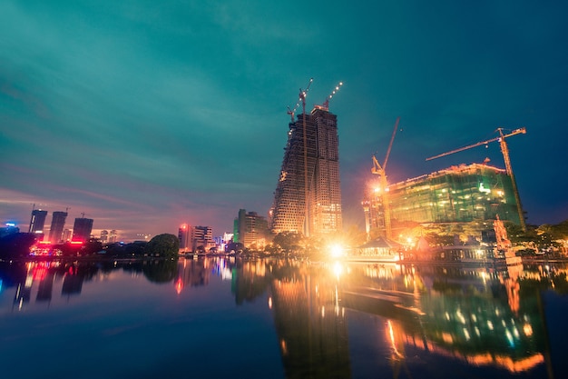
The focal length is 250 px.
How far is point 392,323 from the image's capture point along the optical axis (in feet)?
50.4

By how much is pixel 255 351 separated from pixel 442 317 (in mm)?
12025

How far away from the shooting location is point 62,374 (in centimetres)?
1061

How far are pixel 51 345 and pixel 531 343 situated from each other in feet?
80.0

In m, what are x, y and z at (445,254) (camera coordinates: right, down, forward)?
(35.50, 14.40, 56.12)

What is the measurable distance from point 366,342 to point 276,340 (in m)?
4.65

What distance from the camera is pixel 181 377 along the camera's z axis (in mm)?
10039

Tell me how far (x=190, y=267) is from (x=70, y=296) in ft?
165

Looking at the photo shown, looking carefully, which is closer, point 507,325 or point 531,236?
point 507,325

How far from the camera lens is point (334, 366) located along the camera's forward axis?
1007 cm

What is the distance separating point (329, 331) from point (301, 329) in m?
1.67

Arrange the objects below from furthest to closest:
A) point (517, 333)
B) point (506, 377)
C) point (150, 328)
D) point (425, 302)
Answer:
point (425, 302)
point (150, 328)
point (517, 333)
point (506, 377)

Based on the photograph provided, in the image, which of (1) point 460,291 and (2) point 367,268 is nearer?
(1) point 460,291

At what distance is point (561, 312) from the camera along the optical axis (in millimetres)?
16797

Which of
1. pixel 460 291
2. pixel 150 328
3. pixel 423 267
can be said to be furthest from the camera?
pixel 423 267

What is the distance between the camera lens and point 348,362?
10.5m

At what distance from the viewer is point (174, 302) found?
25.0 metres

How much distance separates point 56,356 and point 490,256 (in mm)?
63460

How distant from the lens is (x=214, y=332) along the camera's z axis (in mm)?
15852

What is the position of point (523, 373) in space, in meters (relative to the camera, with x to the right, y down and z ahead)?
(8.67, 6.62, 9.20)

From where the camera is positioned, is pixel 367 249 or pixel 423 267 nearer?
pixel 423 267

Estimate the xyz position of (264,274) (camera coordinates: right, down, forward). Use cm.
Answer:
(-384, 1659, 5006)

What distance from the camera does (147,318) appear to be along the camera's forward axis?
19.5 metres
